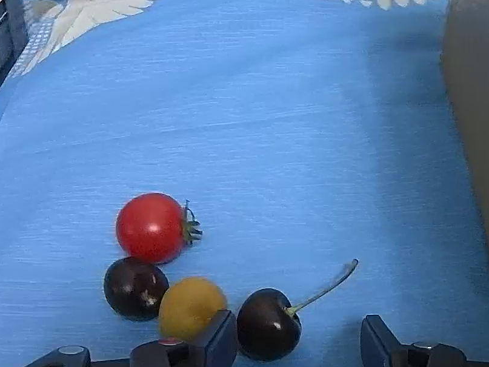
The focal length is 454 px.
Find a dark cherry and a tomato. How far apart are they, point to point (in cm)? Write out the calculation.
Dark cherry: at (269, 323), depth ≈ 15.8 cm
Tomato: at (150, 227), depth ≈ 18.4 cm
Gap in the image plane ≈ 6.2 cm
Depth gap = 18.4 - 15.8 = 2.6 cm
Straight-line distance = √(gap in the image plane² + depth gap²) = √(6.2² + 2.6²) = 6.7 cm
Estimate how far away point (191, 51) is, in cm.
29.0
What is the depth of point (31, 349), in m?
0.176
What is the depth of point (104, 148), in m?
0.245
